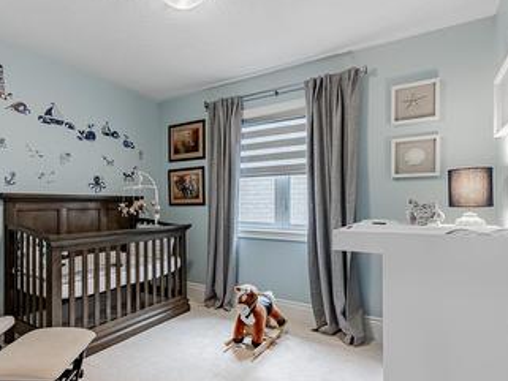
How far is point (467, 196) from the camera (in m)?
1.905
